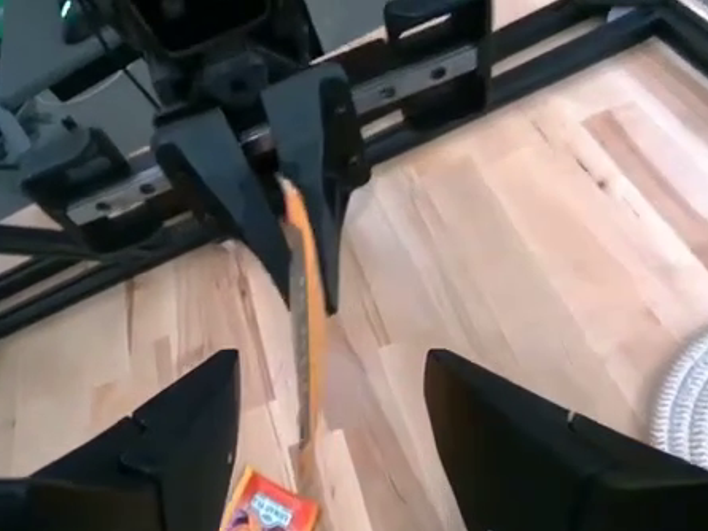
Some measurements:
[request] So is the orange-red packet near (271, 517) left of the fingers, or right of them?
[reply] Hmm, left.
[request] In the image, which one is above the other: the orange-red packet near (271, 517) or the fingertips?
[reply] The fingertips appear above the orange-red packet near (271, 517) in the image.
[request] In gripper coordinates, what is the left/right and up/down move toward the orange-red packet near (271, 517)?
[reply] Go 2.7 cm to the left and 22.6 cm down.
